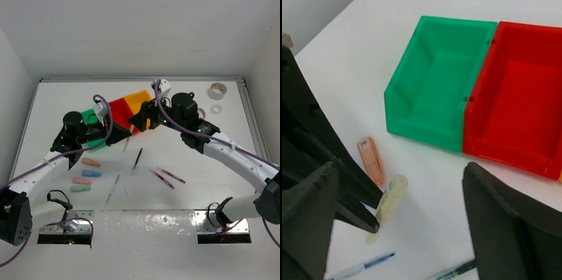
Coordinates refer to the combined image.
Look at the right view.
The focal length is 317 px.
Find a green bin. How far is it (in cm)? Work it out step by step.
Position in the image: (437, 83)
Edge pixels: (417, 141), (452, 18)
Size in the image = √((452 − 417)² + (141 − 18)²) = 128 px
Actual size ≈ 18.5 cm
Depth = focal length × actual size ÷ size in the image = 317 × 18.5 ÷ 128 = 45.8 cm
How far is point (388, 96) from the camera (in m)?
0.442
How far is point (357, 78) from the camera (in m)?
0.582
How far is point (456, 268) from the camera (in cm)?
38.3
